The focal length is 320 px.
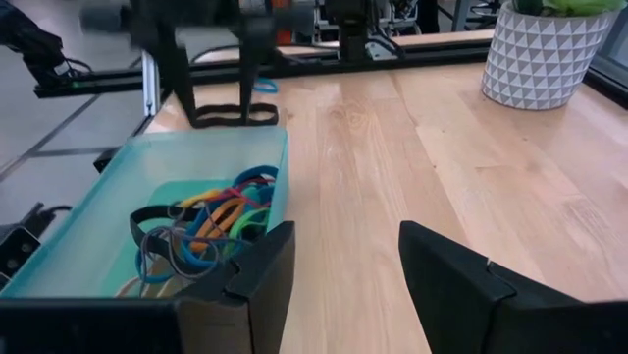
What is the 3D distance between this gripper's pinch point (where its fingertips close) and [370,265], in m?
0.195

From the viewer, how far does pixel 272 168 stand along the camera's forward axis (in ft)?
1.190

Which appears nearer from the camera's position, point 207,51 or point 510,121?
point 510,121

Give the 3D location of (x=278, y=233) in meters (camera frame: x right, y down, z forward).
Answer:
(-0.011, 0.016, 0.093)

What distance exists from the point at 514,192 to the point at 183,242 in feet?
1.116

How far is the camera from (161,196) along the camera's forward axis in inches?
15.16

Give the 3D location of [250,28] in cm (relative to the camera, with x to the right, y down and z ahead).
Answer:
(-5.1, -11.9, 25.1)

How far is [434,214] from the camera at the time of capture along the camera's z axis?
330 mm

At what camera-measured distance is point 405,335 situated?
0.793 ft

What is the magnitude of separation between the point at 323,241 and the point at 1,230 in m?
0.294

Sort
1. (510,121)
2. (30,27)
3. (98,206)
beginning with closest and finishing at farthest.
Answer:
(98,206) → (510,121) → (30,27)

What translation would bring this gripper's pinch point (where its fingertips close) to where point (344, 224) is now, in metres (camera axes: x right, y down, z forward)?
(0.020, 0.029, 0.220)

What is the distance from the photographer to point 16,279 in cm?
23.1

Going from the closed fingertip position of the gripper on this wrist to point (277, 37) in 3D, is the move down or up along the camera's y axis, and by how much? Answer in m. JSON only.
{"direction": "up", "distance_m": 0.132}

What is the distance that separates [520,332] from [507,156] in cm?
39.7

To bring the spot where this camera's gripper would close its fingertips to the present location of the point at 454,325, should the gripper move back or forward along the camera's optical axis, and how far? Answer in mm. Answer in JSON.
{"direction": "back", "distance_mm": 37}

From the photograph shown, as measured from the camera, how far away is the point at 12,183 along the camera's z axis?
5.847 ft

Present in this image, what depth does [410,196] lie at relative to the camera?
0.352 metres

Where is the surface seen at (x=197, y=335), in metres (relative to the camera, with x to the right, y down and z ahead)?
(-0.015, 0.019, 0.039)

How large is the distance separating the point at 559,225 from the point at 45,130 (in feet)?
9.549

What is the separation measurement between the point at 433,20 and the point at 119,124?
2274 millimetres

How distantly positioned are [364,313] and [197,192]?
9.53 inches

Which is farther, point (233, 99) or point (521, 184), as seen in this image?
point (233, 99)

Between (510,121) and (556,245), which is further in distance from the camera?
(510,121)

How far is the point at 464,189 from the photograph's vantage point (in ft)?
1.159

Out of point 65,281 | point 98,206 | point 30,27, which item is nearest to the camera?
point 65,281

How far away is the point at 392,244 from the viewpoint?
306mm
